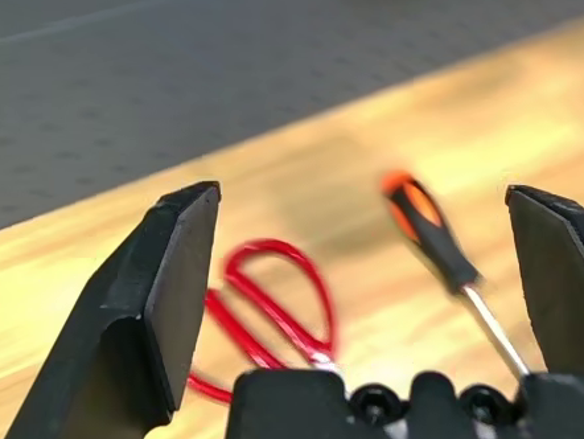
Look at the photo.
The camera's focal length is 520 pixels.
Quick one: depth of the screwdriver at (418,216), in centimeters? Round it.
31 centimeters

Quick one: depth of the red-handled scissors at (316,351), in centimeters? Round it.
28 centimeters

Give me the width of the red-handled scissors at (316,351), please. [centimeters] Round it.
4 centimeters

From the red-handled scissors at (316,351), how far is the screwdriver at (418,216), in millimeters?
97 millimeters

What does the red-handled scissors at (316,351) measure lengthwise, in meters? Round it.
0.08 meters

